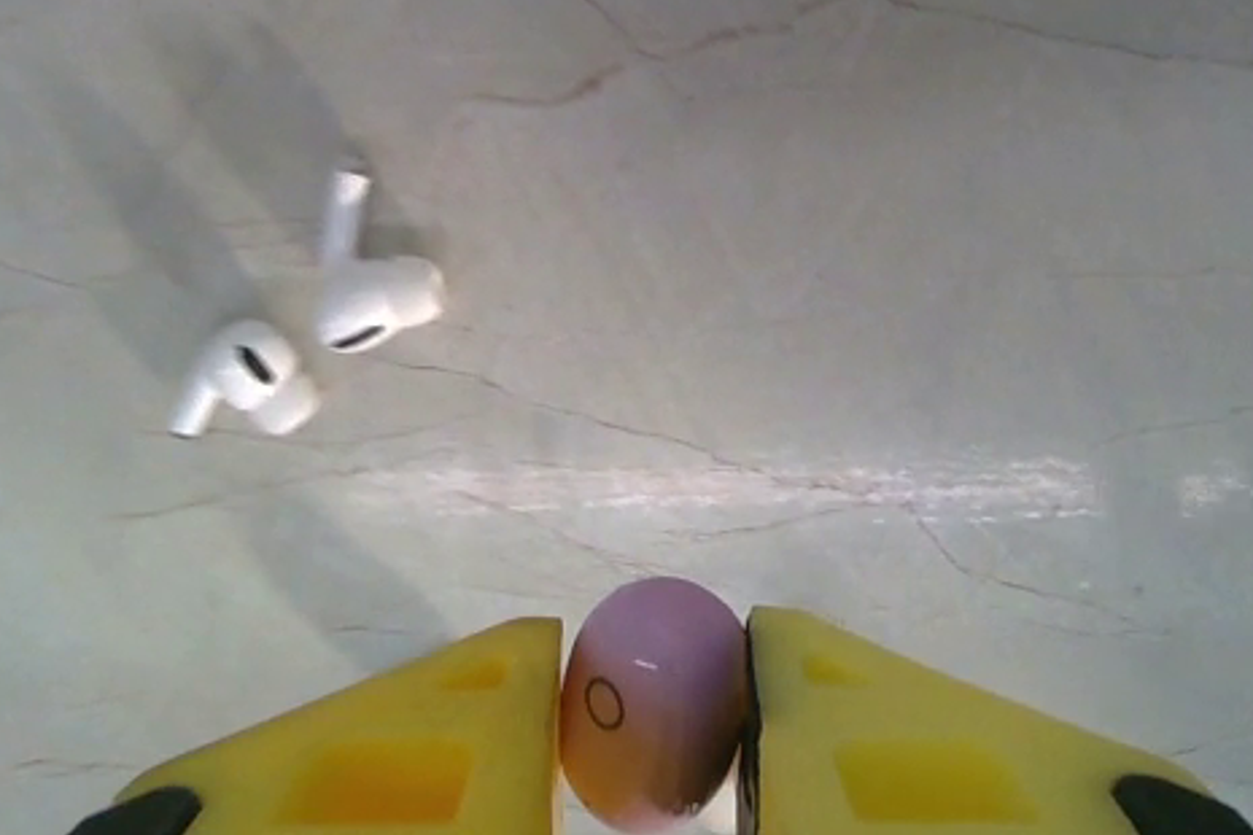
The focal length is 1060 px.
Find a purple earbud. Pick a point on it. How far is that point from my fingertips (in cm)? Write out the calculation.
Where the fingertips would meet: at (651, 672), depth ≈ 9.3 cm
Purple earbud: at (653, 704), depth ≈ 8.0 cm
Forward = object depth - fingertip depth = 8.0 - 9.3 = -1.3 cm
Right of the fingertips ≈ 0.0 cm
Down from the fingertips ≈ -0.2 cm
Distance = √(forward² + right² + down²) = √((-1.3)² + 0.0² + (-0.2)²) = 1.3 cm
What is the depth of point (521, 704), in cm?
7.4
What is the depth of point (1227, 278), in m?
0.16
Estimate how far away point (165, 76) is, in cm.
19.1
